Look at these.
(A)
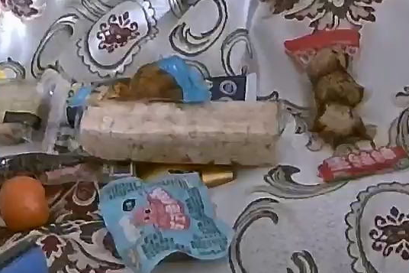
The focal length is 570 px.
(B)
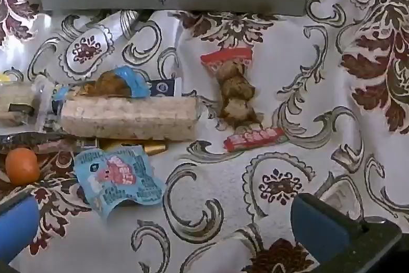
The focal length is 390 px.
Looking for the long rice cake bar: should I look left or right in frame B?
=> left
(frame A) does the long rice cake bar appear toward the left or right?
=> left
